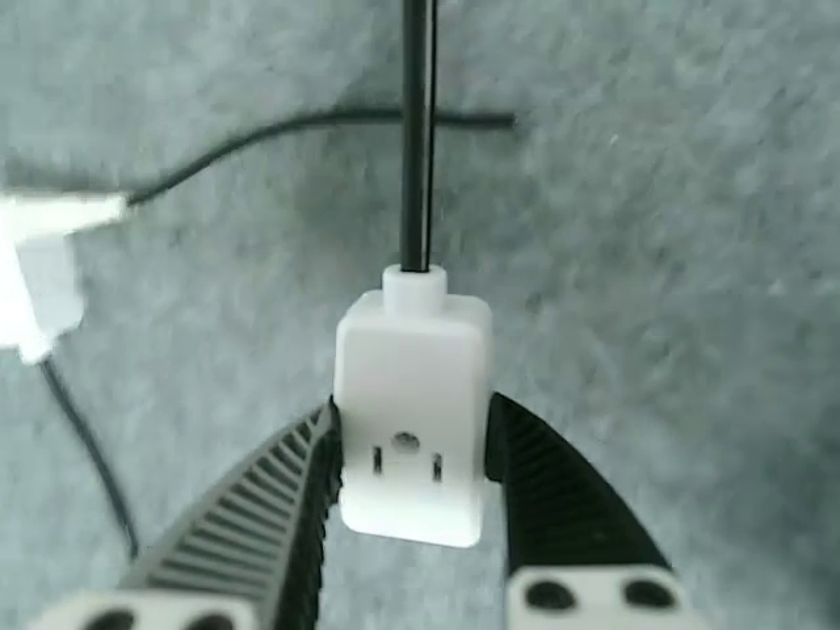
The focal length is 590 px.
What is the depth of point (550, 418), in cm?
18.4
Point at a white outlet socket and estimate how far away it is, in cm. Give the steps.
Location: (414, 420)
Edge pixels: (412, 273), (412, 540)
Apparent span = 540 - 273 = 267 px
Actual span ~ 5.6 cm
Depth = focal length * actual span / apparent span = 590 * 5.6 / 267 = 12.4 cm
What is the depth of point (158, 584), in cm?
7.9
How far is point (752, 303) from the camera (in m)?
0.162
